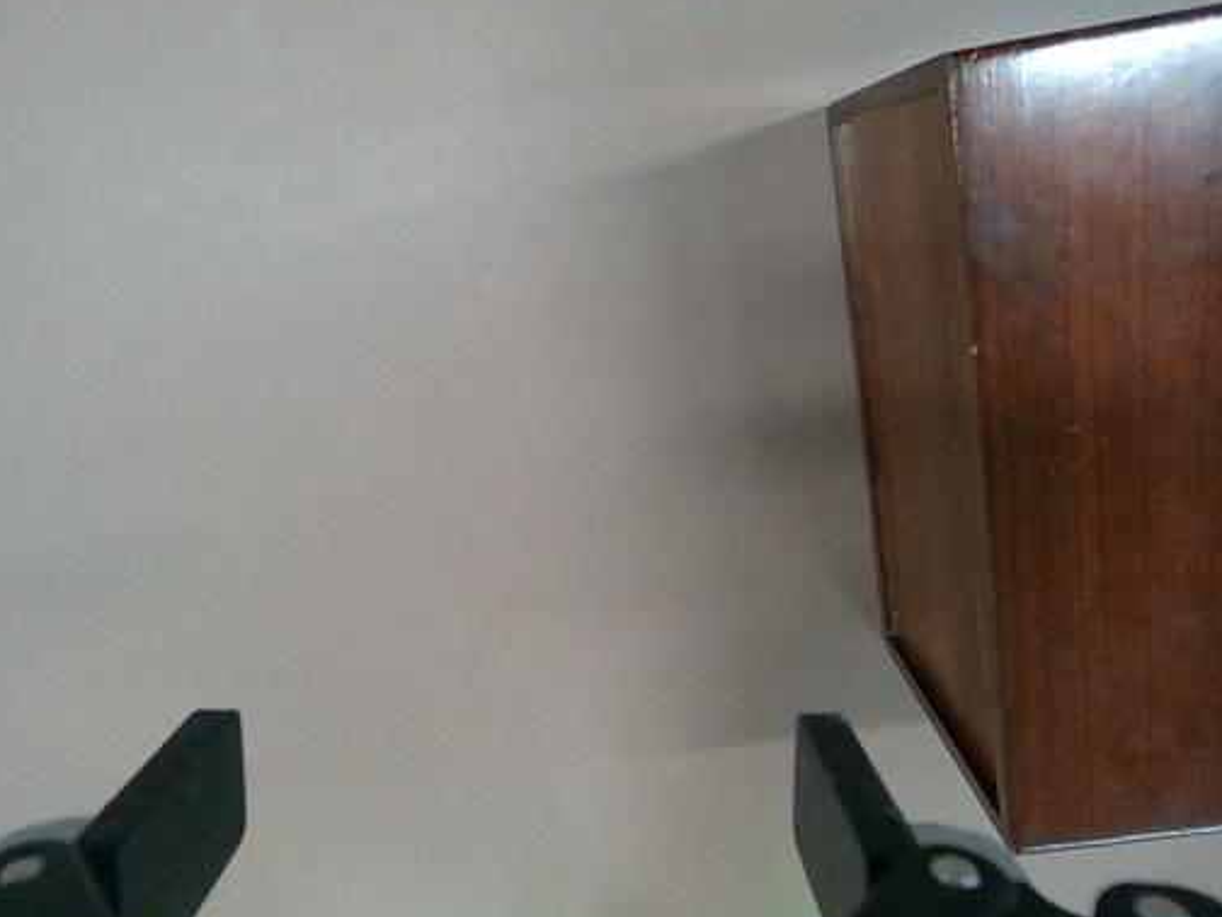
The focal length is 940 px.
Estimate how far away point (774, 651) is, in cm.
62.8
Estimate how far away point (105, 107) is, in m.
0.573
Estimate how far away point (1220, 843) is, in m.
0.644
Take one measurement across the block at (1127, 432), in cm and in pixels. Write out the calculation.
True span ≈ 33.7 cm
Edge pixels: (1084, 33), (1171, 829)
Span in pixels = √((1171 − 1084)² + (829 − 33)²) = 801 px
